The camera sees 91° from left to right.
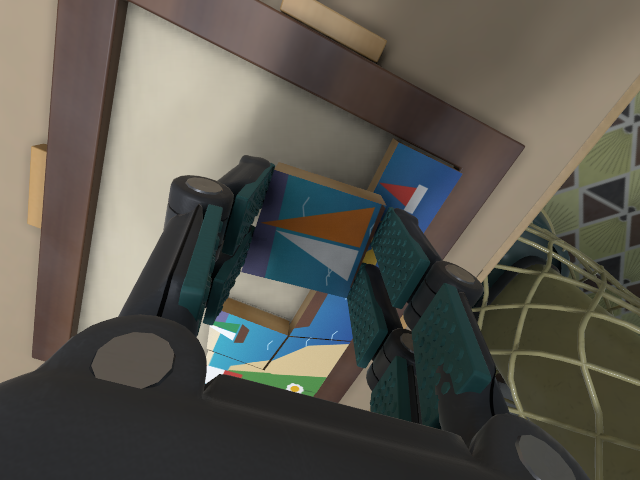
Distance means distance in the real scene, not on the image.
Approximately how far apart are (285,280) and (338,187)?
5.1cm

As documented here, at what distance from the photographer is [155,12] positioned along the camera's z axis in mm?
137

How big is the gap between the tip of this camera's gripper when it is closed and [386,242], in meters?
0.030

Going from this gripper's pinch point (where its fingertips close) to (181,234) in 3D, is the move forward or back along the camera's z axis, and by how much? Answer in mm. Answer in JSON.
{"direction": "back", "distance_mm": 62}

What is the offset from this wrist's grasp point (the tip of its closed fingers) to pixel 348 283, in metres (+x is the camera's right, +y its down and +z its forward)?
(0.017, 0.015, 0.021)

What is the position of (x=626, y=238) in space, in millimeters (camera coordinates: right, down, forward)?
(1089, -5, 1117)

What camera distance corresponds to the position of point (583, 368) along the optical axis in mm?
454

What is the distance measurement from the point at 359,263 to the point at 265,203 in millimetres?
50

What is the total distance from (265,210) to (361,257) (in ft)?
0.157

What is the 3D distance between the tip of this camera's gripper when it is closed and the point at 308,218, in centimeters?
1.6

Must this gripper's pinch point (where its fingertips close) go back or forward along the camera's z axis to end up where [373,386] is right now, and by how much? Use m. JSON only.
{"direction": "back", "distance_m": 0.019}

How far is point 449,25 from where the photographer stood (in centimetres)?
15.0

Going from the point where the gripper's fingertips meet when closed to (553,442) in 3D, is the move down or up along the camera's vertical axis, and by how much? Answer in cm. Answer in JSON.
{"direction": "down", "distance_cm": 2.6}

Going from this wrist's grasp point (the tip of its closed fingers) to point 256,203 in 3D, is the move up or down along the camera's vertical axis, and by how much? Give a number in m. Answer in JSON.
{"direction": "up", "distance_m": 0.018}

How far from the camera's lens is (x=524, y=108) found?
0.166 metres

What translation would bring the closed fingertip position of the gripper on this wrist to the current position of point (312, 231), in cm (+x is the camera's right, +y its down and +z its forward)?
(0.0, -0.9, 0.9)

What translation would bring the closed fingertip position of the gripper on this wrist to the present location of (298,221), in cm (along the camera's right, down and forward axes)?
(-0.6, -1.3, 0.7)

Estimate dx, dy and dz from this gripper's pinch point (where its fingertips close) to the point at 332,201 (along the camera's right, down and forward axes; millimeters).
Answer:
(8, -21, 3)

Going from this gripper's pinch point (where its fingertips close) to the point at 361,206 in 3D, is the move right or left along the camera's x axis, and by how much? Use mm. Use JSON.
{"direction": "right", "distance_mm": 20}

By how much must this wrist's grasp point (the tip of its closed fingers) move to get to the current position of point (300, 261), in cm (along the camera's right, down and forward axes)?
(-0.6, 0.5, 1.6)
